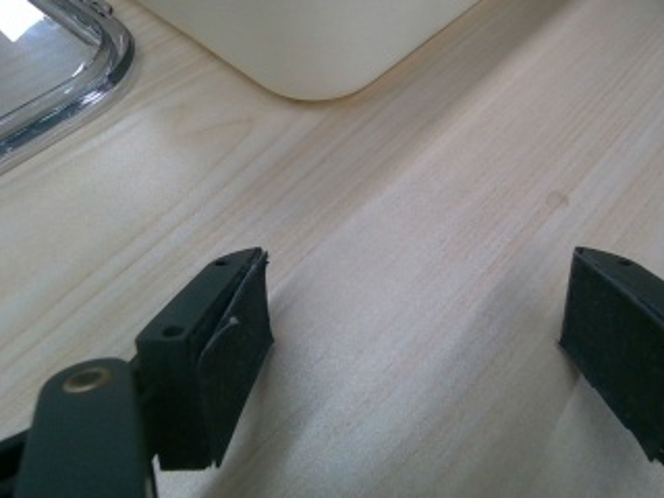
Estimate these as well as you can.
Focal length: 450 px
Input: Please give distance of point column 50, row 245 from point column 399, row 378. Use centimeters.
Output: Somewhere around 9.9 cm.
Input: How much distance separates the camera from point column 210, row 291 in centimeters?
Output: I'd say 7.5 cm.
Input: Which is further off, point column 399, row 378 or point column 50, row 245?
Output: Point column 50, row 245, by depth.
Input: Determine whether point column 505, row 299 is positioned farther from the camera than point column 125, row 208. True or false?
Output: False
